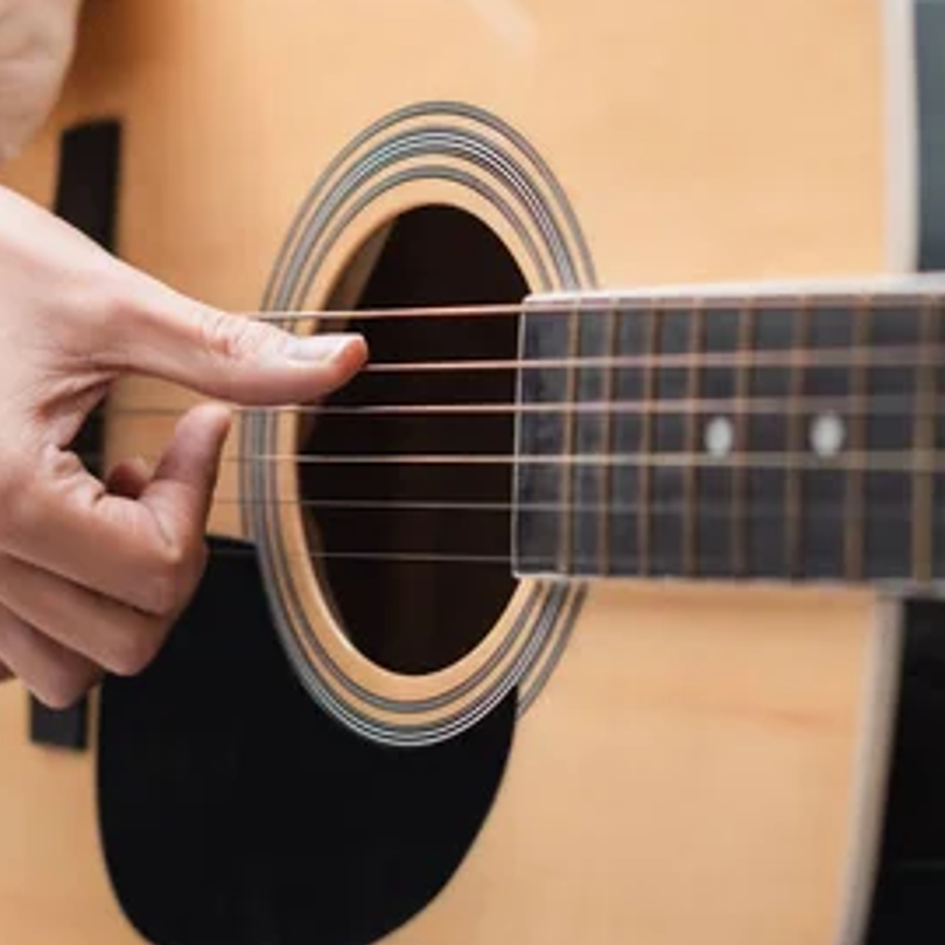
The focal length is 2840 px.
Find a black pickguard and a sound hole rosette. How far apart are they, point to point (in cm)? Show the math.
Black pickguard: at (271, 799), depth ~ 63.3 cm
Sound hole rosette: at (271, 439), depth ~ 62.4 cm
Difference across the image ~ 8.0 cm
Depth difference = 63.3 - 62.4 = 0.9 cm
Straight-line distance = sqrt(difference across the image**2 + depth difference**2) = sqrt(8.0**2 + 0.9**2) = 8.1 cm
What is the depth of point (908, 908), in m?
0.524
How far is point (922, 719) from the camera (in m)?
0.516
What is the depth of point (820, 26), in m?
0.532
